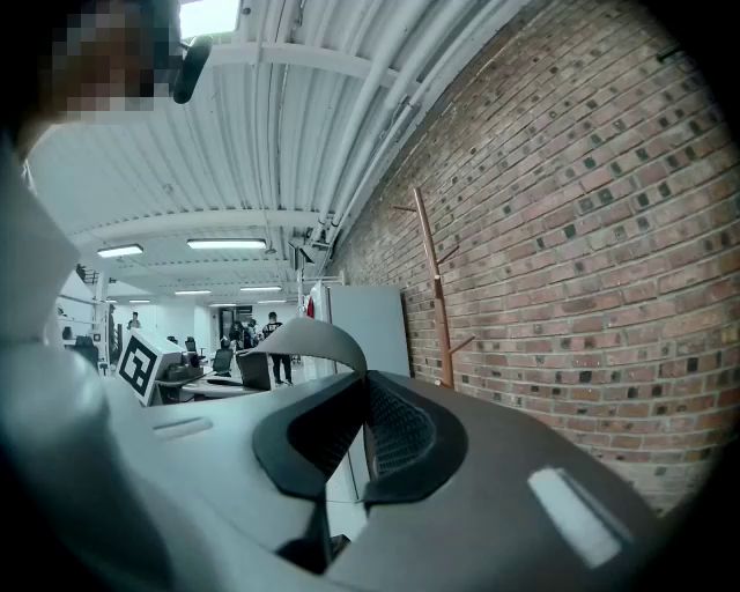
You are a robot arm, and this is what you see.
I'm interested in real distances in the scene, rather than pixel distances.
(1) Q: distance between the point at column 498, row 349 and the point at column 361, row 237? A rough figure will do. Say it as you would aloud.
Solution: one hundred seventy-four centimetres
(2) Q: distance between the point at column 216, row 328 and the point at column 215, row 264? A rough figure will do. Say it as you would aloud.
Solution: two hundred fourteen centimetres
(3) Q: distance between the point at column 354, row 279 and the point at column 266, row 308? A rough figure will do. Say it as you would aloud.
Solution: three hundred twenty-nine centimetres
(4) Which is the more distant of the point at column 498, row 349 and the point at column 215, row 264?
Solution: the point at column 215, row 264
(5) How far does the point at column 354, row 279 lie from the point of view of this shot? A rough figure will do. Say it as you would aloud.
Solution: two hundred twenty-four centimetres
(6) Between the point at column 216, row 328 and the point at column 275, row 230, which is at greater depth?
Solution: the point at column 216, row 328
